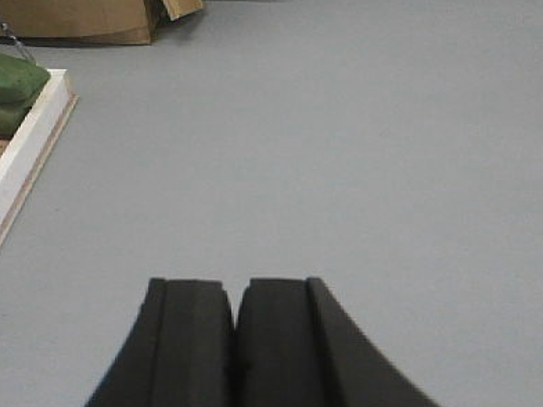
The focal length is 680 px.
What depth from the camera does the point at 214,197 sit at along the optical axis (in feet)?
5.02

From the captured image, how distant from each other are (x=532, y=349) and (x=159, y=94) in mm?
1116

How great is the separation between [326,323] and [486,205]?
146.4cm

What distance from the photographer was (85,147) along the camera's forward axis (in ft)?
5.47

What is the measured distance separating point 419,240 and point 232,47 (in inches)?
36.58

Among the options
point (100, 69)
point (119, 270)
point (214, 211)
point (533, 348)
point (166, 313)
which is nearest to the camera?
point (166, 313)

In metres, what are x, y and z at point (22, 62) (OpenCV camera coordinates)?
(-0.616, -0.348, 1.655)

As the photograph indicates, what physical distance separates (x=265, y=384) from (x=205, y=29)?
212.0 centimetres

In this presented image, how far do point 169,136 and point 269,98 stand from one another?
305 millimetres

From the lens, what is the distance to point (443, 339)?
4.095ft

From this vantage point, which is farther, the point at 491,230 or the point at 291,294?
the point at 491,230

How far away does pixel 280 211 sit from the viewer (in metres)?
1.50

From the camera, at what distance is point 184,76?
1922 mm

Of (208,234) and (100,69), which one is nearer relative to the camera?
(208,234)

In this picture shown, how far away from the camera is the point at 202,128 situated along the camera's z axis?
1.74 meters

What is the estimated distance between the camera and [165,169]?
160.4cm

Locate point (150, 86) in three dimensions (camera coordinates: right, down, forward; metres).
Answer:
(-0.338, -0.327, 1.884)

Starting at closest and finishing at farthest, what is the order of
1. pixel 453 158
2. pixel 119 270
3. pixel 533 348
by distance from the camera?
pixel 533 348 < pixel 119 270 < pixel 453 158

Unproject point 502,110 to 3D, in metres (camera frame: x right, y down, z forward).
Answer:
(0.595, -0.244, 1.800)

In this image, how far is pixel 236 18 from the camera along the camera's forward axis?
220.0cm

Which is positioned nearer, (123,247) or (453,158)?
(123,247)

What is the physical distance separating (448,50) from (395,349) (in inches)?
44.17

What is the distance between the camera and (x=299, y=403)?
0.362ft
